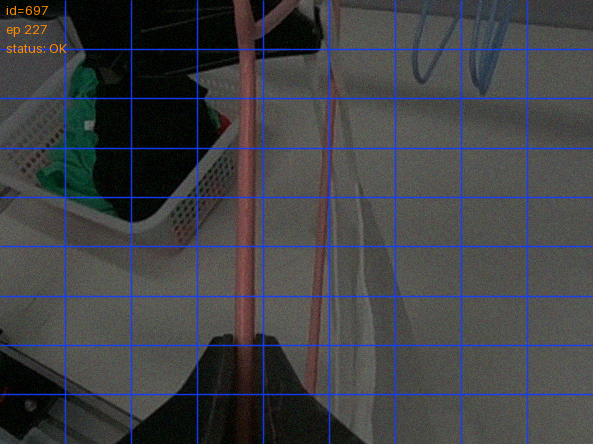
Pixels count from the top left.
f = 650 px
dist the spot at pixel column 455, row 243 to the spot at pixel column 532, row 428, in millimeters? About 217 mm.
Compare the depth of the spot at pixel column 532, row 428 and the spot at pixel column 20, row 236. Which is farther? The spot at pixel column 20, row 236.
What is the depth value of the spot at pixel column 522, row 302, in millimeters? About 646 mm.
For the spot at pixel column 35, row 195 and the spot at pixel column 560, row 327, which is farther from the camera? The spot at pixel column 35, row 195.
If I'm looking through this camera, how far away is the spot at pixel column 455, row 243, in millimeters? About 710 mm.
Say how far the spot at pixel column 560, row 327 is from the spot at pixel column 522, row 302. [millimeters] About 43 mm.
